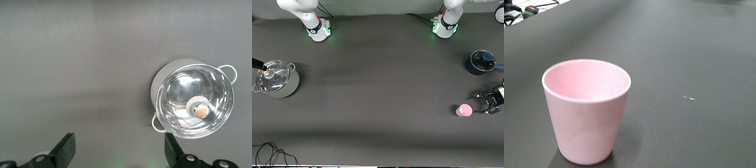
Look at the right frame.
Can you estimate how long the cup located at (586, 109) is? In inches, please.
4.0in

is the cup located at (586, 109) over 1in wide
yep

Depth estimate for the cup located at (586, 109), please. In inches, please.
7.2in

